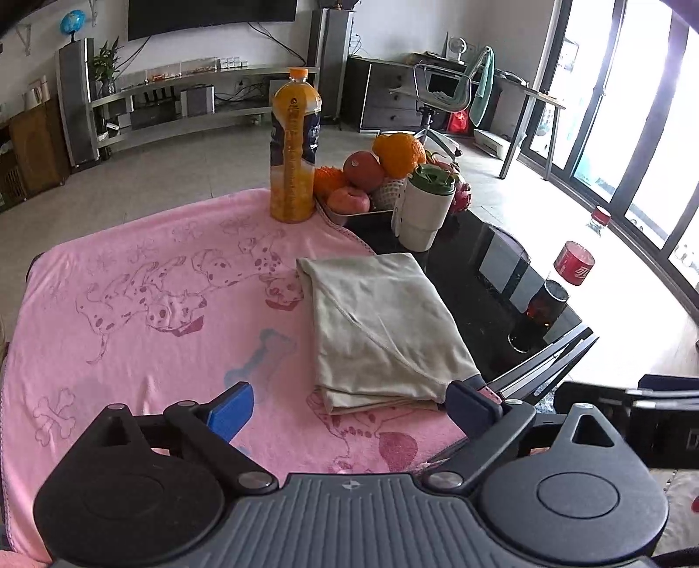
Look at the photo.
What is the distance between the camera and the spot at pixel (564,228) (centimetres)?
Roughly 160.9 cm
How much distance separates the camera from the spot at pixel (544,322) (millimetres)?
Roughly 506 mm
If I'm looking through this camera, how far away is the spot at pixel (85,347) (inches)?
Roughly 13.8 in
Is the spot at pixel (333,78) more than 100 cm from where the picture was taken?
Yes
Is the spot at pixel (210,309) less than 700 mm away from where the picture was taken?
Yes
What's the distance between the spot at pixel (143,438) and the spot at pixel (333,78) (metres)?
Roughly 2.564 m
